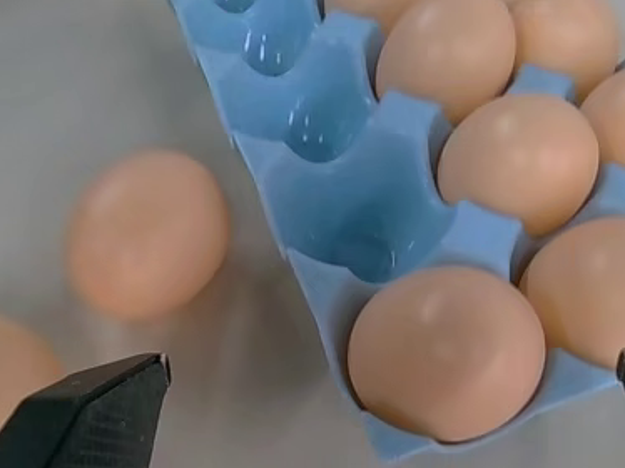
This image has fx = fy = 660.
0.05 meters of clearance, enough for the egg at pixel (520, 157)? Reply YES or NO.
YES

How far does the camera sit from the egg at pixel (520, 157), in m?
approximately 0.169 meters

